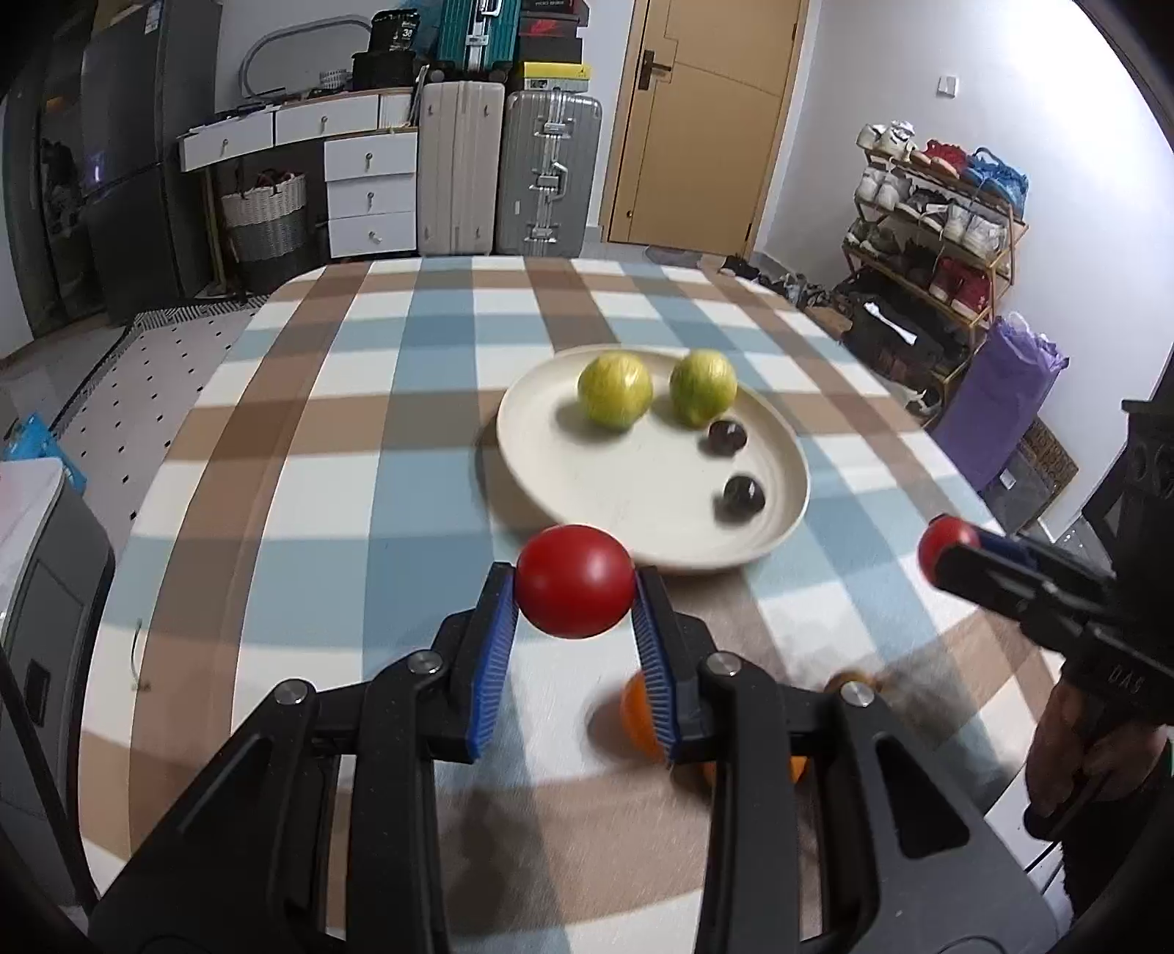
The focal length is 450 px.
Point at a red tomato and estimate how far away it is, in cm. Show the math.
Pixel: (577, 574)
Endpoints: (515, 581), (635, 581)
Apparent size = 635 - 515 = 120 px
Physical size ≈ 3.1 cm
Depth = focal length * physical size / apparent size = 450 * 3.1 / 120 = 11.6 cm
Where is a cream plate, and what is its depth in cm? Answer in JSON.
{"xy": [650, 485], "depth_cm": 26.9}
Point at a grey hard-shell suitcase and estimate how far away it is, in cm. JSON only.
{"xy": [552, 127], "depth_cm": 127.4}
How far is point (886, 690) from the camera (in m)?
0.179
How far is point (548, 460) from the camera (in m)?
0.269
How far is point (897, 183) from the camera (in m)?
1.066
